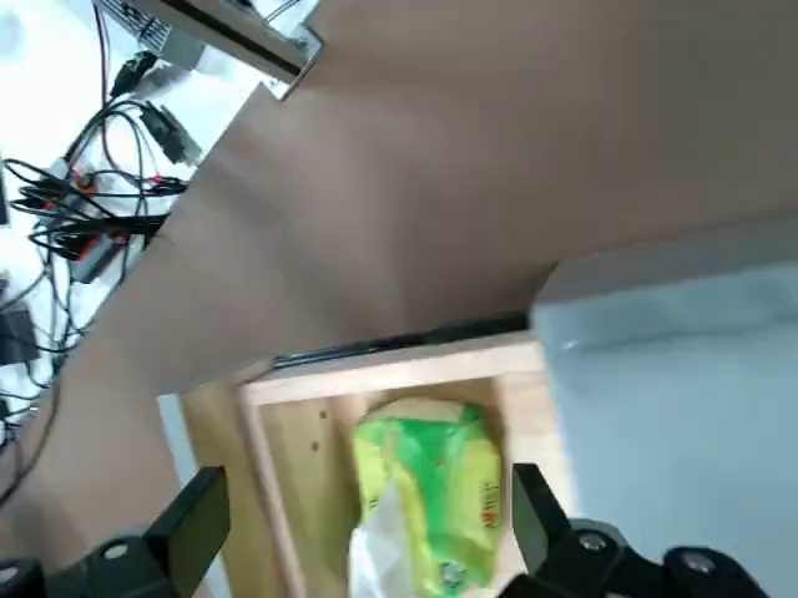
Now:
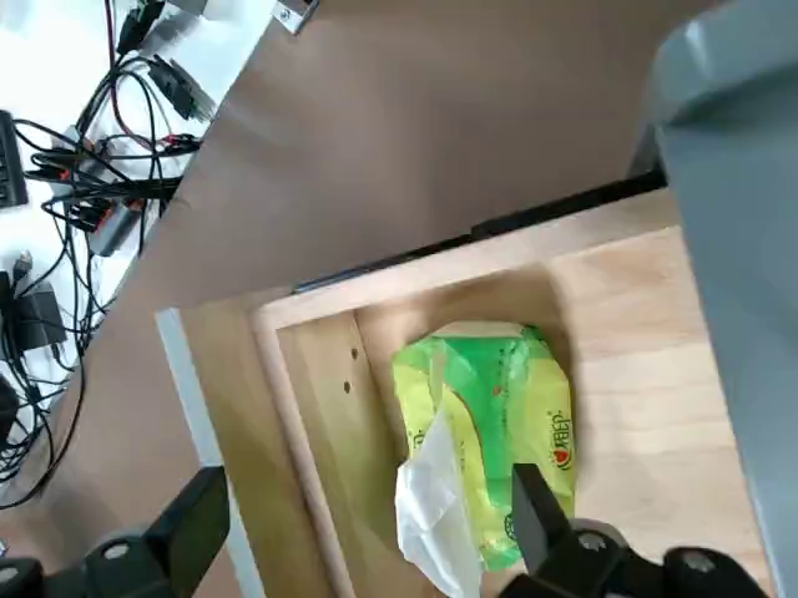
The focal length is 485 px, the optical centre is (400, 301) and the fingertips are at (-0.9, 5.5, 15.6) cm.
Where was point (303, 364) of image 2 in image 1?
[279, 431]
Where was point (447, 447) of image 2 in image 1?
[395, 510]
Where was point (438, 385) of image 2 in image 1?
[391, 458]
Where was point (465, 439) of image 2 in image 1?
[411, 503]
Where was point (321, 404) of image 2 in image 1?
[292, 466]
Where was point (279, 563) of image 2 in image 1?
[251, 594]
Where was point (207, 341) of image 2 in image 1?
[201, 418]
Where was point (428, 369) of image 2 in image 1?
[383, 445]
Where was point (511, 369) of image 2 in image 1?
[451, 447]
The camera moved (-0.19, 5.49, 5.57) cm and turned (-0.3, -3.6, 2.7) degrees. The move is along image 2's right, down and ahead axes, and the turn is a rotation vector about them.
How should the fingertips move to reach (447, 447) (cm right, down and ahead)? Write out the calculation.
Same point in image 1: (395, 510)
Lens distortion: small
Without the rotation = (395, 510) rotated by (0.3, 3.6, -2.7) degrees = (435, 507)
Disparity in y = 507 - 447 = 60 px
Pixels from centre = 507 - 301 = 206 px
Depth = (focal length · move down - pixels from centre · move ahead) / disparity = (485 · 5.49 - 206 · 5.57) / 60 = (2662.65 - 1147.42) / 60 = 1515.23 / 60 = 25.3 cm
Right of the camera = (x - centre x) · depth / focal length = (447 - 400) · 25.3 / 485 = 2.5 cm
Down from the camera = (y - centre y) · depth / focal length = (447 - 301) · 25.3 / 485 = 7.6 cm
Offset = (right, down, depth) - fingertips = (2.5, 7.6, 25.3) - (-0.9, 5.5, 15.6) = (3.4, 2.1, 9.7) cm
Between the fingers? no
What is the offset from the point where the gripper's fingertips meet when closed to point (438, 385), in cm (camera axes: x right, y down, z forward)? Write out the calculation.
Same point in image 1: (391, 458)
Lens distortion: small
Without the rotation = (391, 458) rotated by (0.3, 3.6, -2.7) degrees = (429, 455)
Disparity in y = 455 - 385 = 70 px
Pixels from centre = 455 - 301 = 154 px
Depth = (focal length · move down - pixels from centre · move ahead) / disparity = (485 · 5.49 - 154 · 5.57) / 70 = (2662.65 - 857.78) / 70 = 1804.87 / 70 = 25.8 cm
Right of the camera = (x - centre x) · depth / focal length = (438 - 400) · 25.8 / 485 = 2.0 cm
Down from the camera = (y - centre y) · depth / focal length = (385 - 301) · 25.8 / 485 = 4.5 cm
Offset = (right, down, depth) - fingertips = (2.0, 4.5, 25.8) - (-0.9, 5.5, 15.6) = (2.9, -1.0, 10.2) cm
Between the fingers? no
